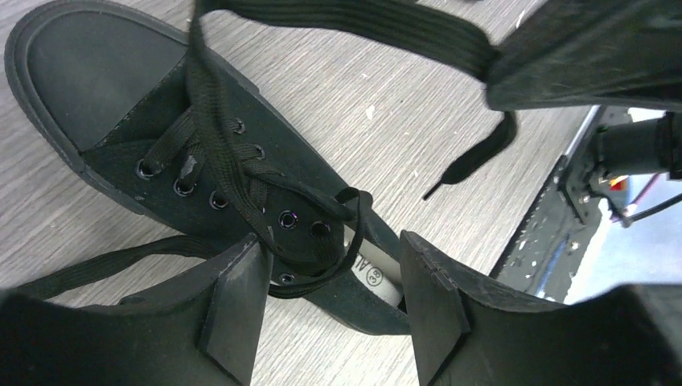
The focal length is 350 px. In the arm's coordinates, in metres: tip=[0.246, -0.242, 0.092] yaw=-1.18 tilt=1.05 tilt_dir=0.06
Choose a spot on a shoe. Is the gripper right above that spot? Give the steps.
Shoe: pixel (152, 117)
Spot straight below the gripper: (308, 235)
Error right in the image ~ -0.070 m
Error up in the image ~ 0.050 m
Image right, in the arm's axes = (cos(yaw), sin(yaw)) = (cos(-1.18), sin(-1.18)) = (0.381, -0.925)
Image up, in the arm's axes = (-sin(yaw), cos(yaw)) = (0.925, 0.381)
Move = error right * image right + error up * image up = -0.070 * (0.381, -0.925) + 0.050 * (0.925, 0.381) = (0.020, 0.084) m
Goal = tip + move = (0.246, -0.242) + (0.020, 0.084) = (0.266, -0.158) m
Length of the move = sqrt(0.020**2 + 0.084**2) = 0.086 m
Lined up (within 0.02 m)? 0.086 >= 0.02, so no
